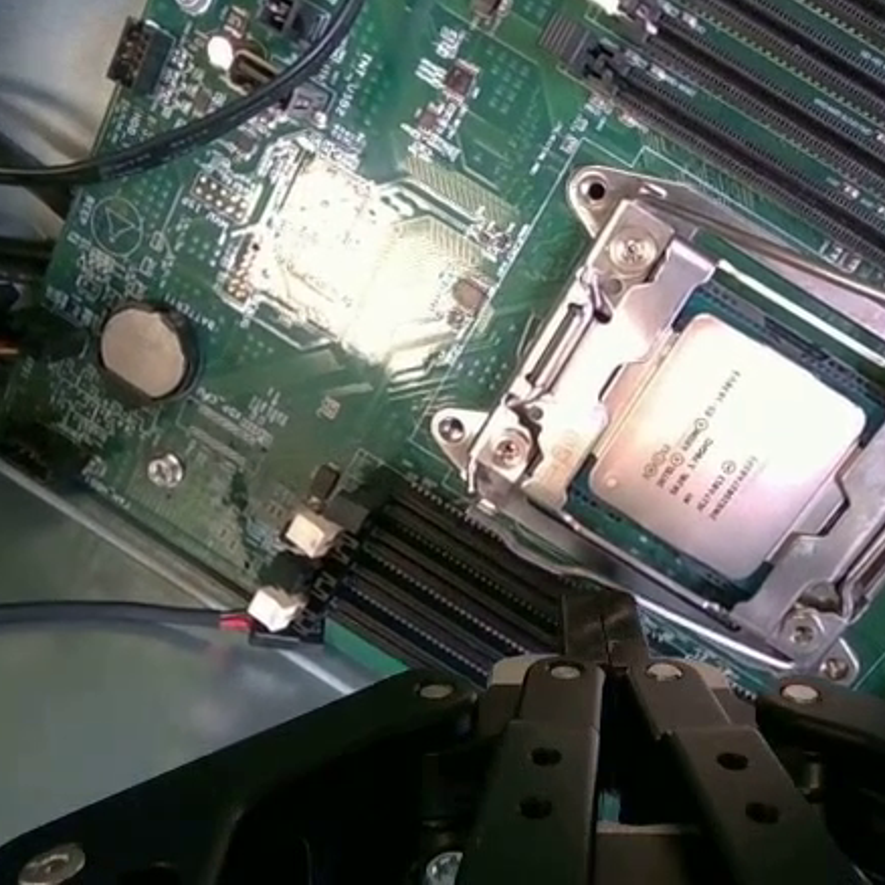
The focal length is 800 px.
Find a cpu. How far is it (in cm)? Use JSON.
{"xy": [738, 449], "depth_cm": 14.9}
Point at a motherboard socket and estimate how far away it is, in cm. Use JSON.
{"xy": [635, 277], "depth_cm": 14.7}
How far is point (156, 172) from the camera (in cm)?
16.5
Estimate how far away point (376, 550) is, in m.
0.17
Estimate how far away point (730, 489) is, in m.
0.15
